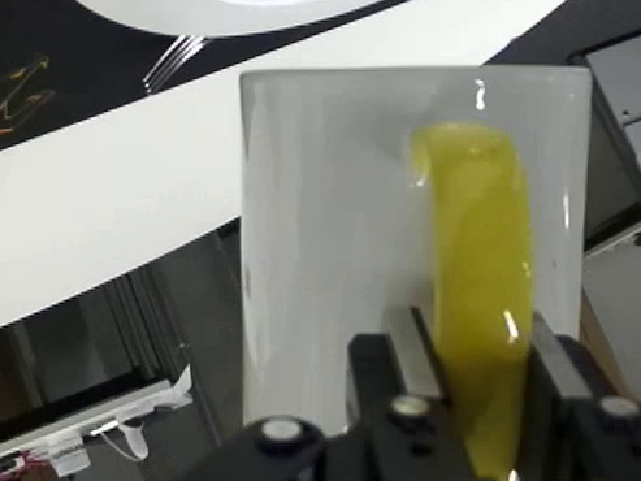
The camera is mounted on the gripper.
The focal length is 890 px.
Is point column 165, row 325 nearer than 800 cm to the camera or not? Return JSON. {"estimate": true}
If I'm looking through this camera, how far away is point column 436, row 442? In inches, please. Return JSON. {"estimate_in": 4.5}
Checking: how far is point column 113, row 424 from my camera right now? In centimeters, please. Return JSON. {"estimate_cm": 212.8}
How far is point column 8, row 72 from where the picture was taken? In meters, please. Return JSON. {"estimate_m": 0.363}
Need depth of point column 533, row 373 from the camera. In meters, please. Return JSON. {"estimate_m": 0.146}
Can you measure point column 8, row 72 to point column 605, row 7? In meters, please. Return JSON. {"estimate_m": 3.080}
